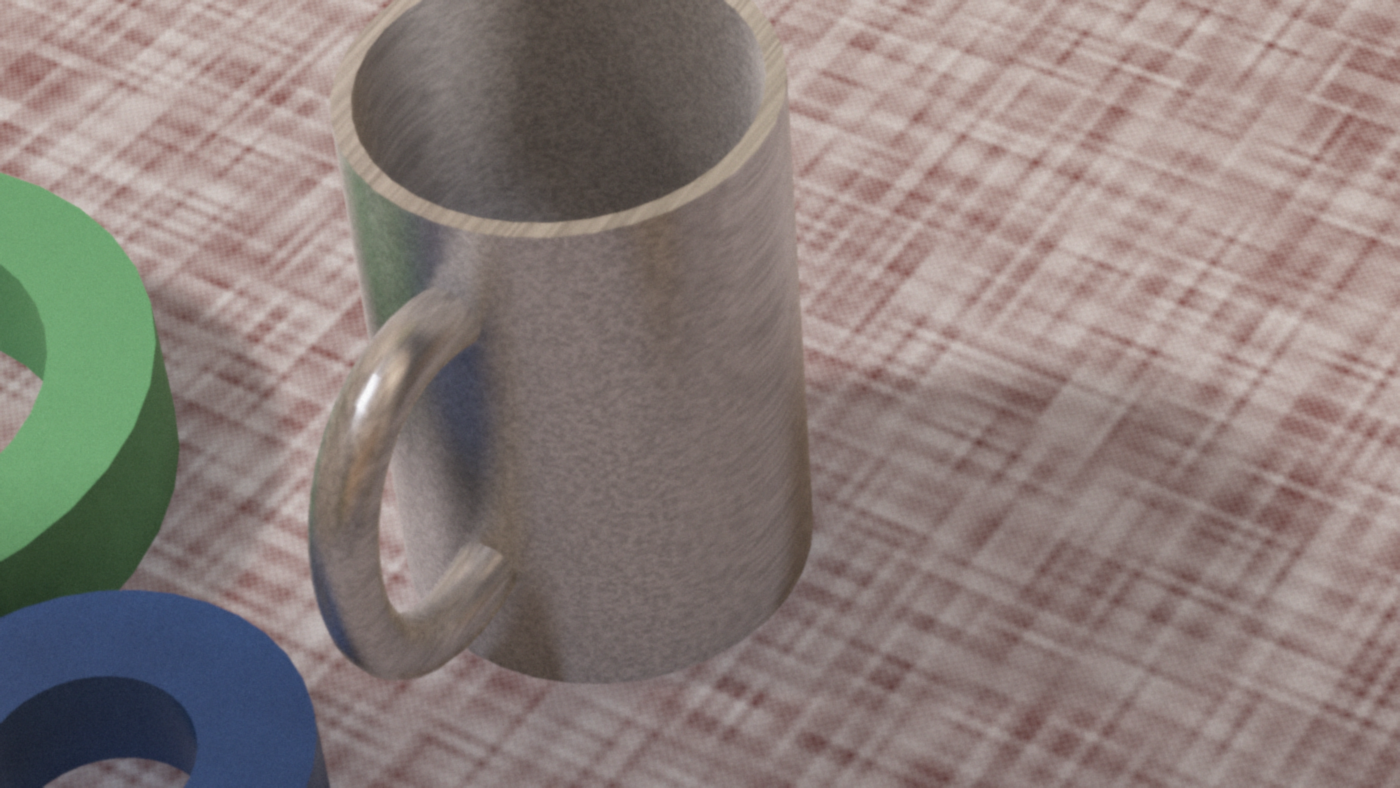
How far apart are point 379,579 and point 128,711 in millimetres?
61

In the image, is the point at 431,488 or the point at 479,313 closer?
the point at 479,313

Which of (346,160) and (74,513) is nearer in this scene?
(346,160)

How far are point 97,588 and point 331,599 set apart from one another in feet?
0.27

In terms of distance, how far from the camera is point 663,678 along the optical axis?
0.56 metres

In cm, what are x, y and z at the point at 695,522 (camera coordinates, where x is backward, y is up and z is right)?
(-54.2, -1.9, -0.1)

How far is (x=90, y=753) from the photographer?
55.4 cm

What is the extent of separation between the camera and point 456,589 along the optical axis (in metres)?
0.54

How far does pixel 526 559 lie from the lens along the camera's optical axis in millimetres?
544

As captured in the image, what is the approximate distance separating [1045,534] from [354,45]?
13.7 cm

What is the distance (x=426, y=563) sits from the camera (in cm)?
56.3

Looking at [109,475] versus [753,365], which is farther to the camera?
[109,475]

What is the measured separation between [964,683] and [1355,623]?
0.202 feet

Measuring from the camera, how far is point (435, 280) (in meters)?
0.51

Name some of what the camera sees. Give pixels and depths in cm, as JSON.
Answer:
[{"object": "mug", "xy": [567, 347], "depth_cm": 51.1}]

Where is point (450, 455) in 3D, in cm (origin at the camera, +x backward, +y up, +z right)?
(-53.5, -0.9, -3.7)

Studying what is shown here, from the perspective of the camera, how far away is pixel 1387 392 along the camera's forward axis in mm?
596

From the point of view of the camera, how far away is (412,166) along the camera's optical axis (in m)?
0.55
